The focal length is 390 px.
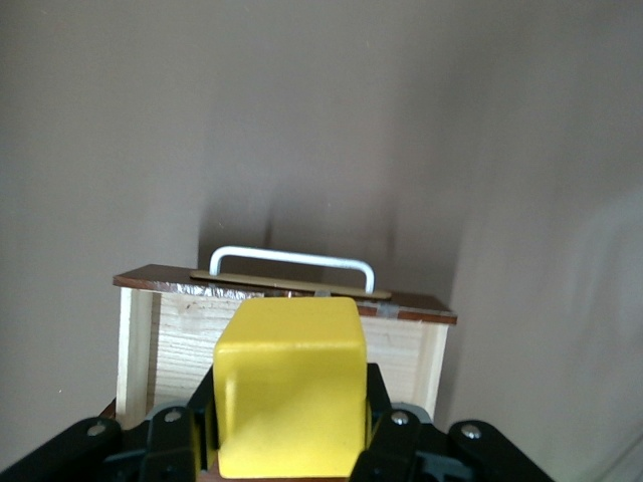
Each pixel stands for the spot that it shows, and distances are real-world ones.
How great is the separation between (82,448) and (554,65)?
60.5 centimetres

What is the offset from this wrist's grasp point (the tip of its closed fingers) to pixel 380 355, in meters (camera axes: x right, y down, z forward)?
(0.075, 0.069, 0.276)

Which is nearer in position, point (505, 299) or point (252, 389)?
point (252, 389)

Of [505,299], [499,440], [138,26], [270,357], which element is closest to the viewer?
[499,440]

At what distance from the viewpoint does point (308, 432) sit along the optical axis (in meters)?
0.128

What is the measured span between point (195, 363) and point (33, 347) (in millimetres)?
317

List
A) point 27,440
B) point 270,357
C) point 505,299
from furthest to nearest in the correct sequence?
1. point 27,440
2. point 505,299
3. point 270,357

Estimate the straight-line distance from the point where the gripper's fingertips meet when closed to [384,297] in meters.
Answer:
0.249

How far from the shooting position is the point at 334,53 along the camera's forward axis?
49.8cm

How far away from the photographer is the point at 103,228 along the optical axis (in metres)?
0.542

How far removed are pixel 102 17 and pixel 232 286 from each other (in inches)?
15.81

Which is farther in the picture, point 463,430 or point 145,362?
point 145,362

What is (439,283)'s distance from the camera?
21.63 inches

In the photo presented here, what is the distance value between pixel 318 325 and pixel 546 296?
52.2cm

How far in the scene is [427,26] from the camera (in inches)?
19.32

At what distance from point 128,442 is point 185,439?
0.018 m

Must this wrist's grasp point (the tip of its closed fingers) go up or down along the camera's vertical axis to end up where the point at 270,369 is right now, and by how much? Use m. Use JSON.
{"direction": "up", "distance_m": 0.019}

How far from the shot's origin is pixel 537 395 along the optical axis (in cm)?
57.8

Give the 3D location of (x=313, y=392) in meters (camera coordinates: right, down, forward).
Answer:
(-0.003, 0.049, 0.126)

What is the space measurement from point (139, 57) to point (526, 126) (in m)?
0.517

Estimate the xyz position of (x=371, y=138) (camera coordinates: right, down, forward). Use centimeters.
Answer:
(6.3, -13.9, 51.7)

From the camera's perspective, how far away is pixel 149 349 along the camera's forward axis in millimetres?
437

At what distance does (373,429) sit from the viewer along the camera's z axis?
0.125 m

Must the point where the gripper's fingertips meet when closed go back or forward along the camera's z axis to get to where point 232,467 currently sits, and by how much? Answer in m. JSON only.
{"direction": "back", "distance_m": 0.035}

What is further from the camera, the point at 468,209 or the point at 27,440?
the point at 27,440

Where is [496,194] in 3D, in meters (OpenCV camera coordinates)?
(0.235, -0.066, 0.528)

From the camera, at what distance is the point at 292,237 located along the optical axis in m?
0.541
